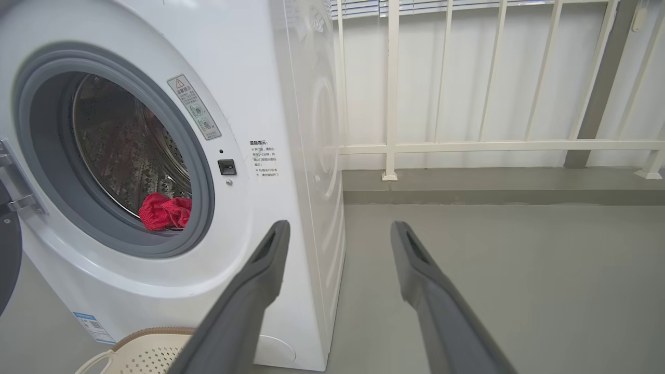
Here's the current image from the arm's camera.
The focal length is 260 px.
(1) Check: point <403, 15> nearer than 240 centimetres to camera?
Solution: Yep.
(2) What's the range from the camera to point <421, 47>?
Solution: About 110.6 centimetres.
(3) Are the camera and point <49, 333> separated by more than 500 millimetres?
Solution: Yep.
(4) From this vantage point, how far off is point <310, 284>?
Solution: About 41.3 centimetres.
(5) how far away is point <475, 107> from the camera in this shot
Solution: About 116.7 centimetres.
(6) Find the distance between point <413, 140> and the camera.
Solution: About 129.0 centimetres.
